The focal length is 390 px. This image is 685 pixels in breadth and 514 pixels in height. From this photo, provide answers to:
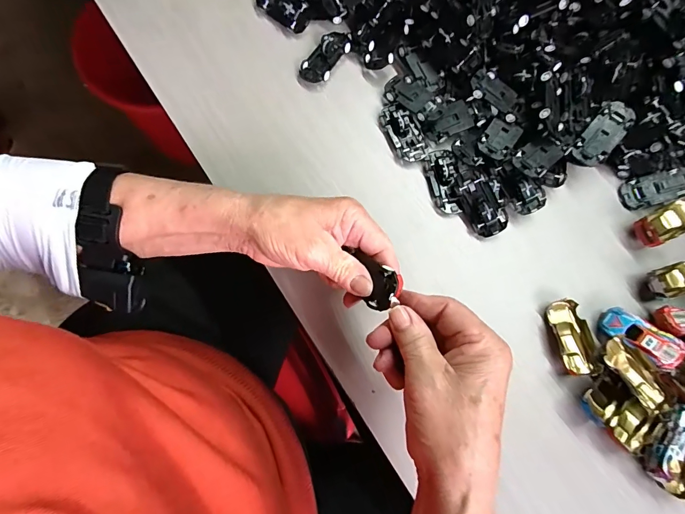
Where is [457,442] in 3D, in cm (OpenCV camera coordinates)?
(6.1, 9.9, 20.8)

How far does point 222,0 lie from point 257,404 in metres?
0.422

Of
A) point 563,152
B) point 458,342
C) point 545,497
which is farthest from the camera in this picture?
point 563,152

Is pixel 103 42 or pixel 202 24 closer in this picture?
pixel 202 24

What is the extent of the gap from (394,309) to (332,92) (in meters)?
0.250

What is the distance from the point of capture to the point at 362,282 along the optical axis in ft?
0.911

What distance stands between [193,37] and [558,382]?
48.9 centimetres

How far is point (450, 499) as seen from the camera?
0.207m

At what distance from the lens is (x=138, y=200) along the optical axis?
0.915 feet

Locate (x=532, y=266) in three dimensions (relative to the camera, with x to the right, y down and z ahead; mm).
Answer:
(177, 9, 363)

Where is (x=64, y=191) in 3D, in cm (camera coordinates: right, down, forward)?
(-19.3, -4.5, 27.1)

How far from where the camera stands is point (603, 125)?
0.364 metres

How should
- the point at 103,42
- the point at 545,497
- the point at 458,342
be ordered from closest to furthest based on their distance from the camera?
1. the point at 458,342
2. the point at 545,497
3. the point at 103,42

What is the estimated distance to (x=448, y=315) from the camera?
25.1 cm

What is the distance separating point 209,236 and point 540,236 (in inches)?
11.65

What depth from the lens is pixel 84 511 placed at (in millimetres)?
163

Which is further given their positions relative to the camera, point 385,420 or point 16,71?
point 16,71

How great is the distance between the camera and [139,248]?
11.83 inches

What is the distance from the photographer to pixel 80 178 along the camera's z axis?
0.924ft

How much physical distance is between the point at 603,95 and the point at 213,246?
0.386 meters

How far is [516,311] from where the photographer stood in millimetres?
354

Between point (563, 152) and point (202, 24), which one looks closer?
point (563, 152)

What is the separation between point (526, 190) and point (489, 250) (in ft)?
0.209
